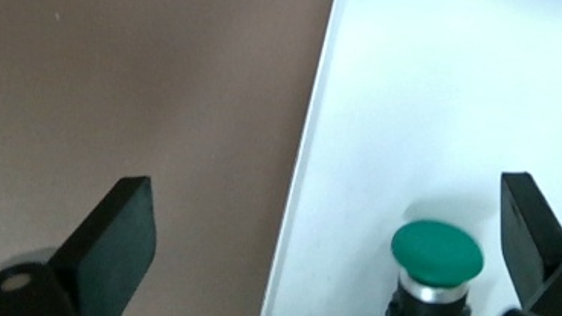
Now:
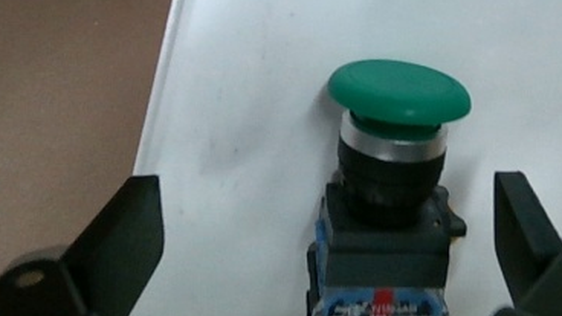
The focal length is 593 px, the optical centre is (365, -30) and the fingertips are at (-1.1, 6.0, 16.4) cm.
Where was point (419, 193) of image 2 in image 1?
out of view
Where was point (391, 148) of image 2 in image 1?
[431, 293]
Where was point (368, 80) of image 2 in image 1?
[417, 243]
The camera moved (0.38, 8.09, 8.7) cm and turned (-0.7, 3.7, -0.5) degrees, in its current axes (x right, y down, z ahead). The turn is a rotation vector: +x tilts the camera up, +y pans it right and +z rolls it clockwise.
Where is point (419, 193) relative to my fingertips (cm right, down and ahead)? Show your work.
Match in image 1: out of view, so can't triangulate
Estimated depth ≈ 15.3 cm
Right of the camera = (x - centre x) · depth / focal length = (419 - 365) · 15.3 / 593 = 1.4 cm
Down from the camera = (y - centre y) · depth / focal length = (193 - (-30)) · 15.3 / 593 = 5.8 cm
From the fingertips = (right, down, depth) - fingertips = (1.4, 5.8, 15.3) - (-1.1, 6.0, 16.4) = (2.5, -0.2, -1.1) cm
Between the fingers? maybe
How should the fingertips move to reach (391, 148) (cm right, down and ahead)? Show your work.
Match in image 1: (431, 293)
Lens distortion: small
Without the rotation = (431, 293) rotated by (0.7, -3.7, 0.5) degrees = (389, 283)
Shift in y = 283 - 148 = 135 px
Pixels from centre = 283 - (-30) = 313 px
Depth = (focal length · move down - pixels from centre · move ahead) / shift = (593 · 8.09 - 313 · 8.7) / 135 = (4797.37 - 2723.1) / 135 = 2074.27 / 135 = 15.4 cm
Right of the camera = (x - centre x) · depth / focal length = (391 - 365) · 15.4 / 593 = 0.7 cm
Down from the camera = (y - centre y) · depth / focal length = (148 - (-30)) · 15.4 / 593 = 4.6 cm
From the fingertips = (right, down, depth) - fingertips = (0.7, 4.6, 15.4) - (-1.1, 6.0, 16.4) = (1.8, -1.4, -1.0) cm
Between the fingers? maybe
